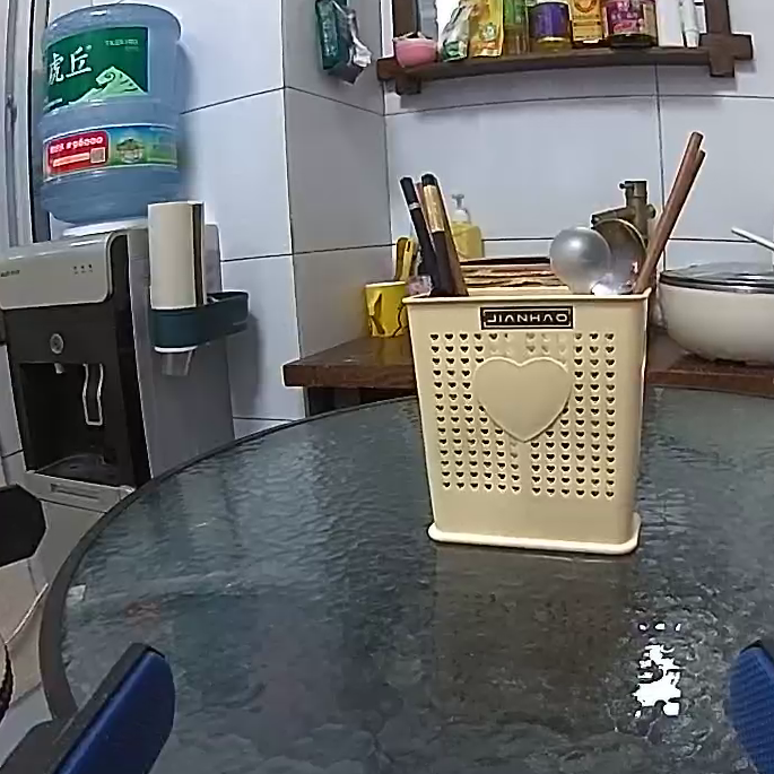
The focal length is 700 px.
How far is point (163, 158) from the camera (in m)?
1.072
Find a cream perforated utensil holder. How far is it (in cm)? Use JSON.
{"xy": [528, 381], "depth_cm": 40.2}
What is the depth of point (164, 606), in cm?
38.5
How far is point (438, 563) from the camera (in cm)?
42.9
